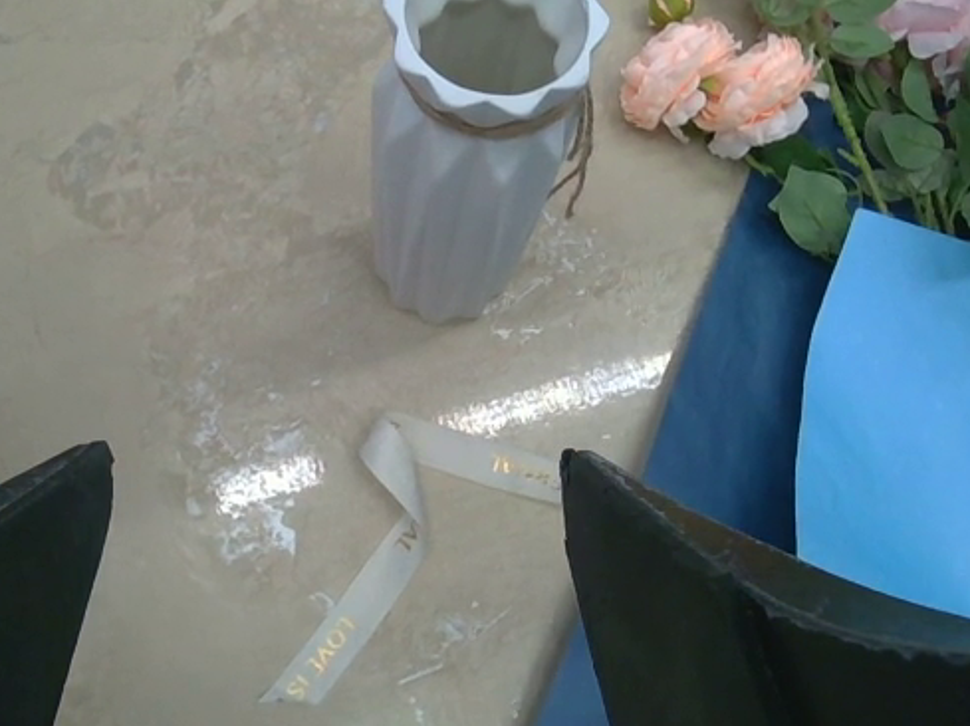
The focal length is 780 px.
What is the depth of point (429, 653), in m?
0.421
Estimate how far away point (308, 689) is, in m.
0.418
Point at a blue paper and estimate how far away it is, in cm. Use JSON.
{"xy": [899, 429], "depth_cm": 41.6}
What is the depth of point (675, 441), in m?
0.444
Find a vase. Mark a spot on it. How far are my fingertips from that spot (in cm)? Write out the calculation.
Where the fingertips would meet: pixel (332, 463), depth ≈ 14.8 cm
Vase: pixel (496, 20), depth ≈ 27.5 cm
Ahead = object depth - fingertip depth = 27.5 - 14.8 = 12.7 cm
Right of the fingertips ≈ 5.1 cm
Down from the fingertips ≈ -13.7 cm
Total distance = √(ahead² + right² + down²) = √(12.7² + 5.1² + (-13.7)²) = 19.4 cm
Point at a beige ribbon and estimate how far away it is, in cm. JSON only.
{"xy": [405, 443], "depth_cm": 43.7}
